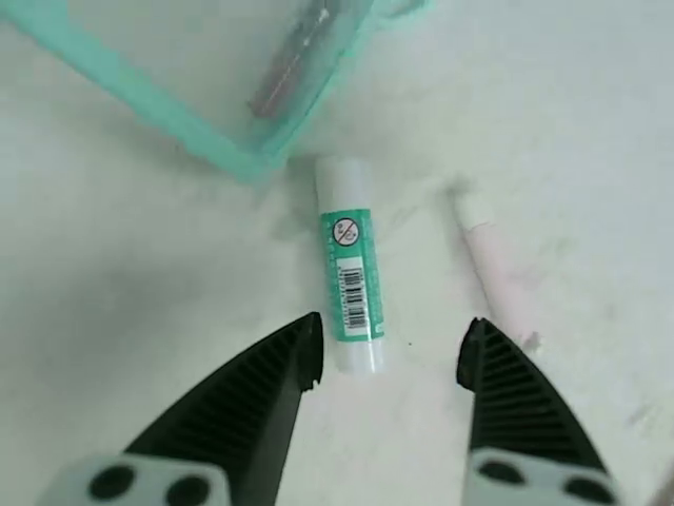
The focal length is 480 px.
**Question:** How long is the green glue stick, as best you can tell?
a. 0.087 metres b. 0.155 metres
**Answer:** a.

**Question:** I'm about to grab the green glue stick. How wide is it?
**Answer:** 0.019 metres

